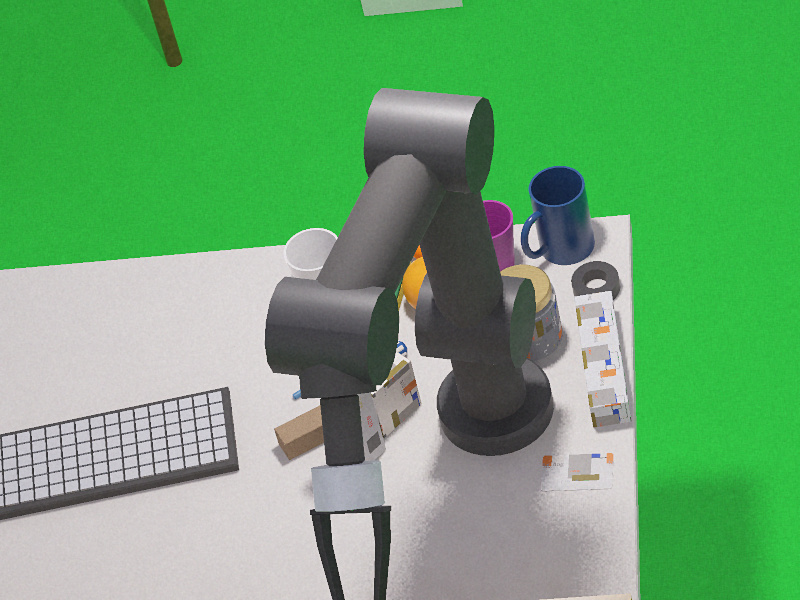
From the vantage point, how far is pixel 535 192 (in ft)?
12.675

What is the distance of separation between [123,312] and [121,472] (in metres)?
0.282

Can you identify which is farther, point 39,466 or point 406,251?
point 39,466

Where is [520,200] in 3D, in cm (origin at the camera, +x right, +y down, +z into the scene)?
(19.3, -16.0, 489.2)

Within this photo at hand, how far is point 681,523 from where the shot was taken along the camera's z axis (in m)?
4.414

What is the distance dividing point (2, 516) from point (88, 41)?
1713 mm

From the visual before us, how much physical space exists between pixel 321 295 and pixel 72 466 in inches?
24.79

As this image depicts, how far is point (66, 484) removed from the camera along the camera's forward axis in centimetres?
376.6

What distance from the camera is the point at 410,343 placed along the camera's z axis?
3.848 m

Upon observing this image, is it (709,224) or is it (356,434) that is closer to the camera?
(356,434)

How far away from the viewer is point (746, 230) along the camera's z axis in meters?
4.769

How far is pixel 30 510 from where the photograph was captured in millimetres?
3759

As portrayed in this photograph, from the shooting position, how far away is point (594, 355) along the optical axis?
373.4cm

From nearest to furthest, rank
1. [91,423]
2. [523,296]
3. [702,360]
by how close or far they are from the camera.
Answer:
[523,296] → [91,423] → [702,360]

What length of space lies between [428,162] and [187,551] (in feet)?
2.131

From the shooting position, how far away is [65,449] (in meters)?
3.804

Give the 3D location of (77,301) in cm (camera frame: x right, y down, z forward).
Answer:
(-42.3, 0.2, 399.2)
